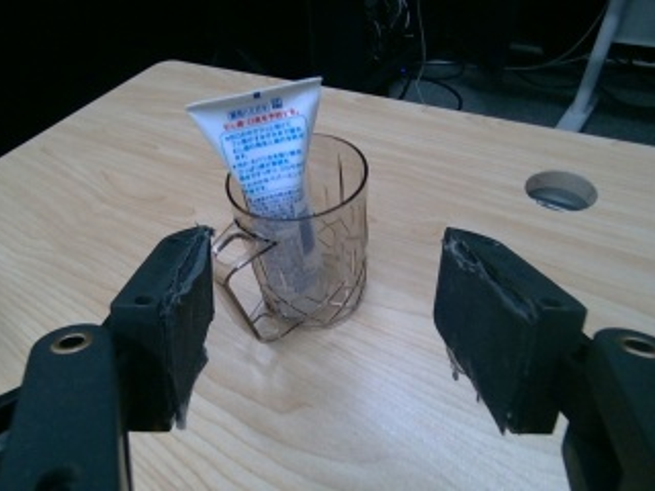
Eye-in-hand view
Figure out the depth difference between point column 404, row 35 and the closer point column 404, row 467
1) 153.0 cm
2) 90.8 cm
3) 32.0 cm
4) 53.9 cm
1)

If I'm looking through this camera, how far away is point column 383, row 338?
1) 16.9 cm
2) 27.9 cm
2)

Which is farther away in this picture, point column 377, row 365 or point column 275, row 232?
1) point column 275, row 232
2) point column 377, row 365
2)

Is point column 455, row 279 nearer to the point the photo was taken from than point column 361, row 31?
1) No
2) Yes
2)

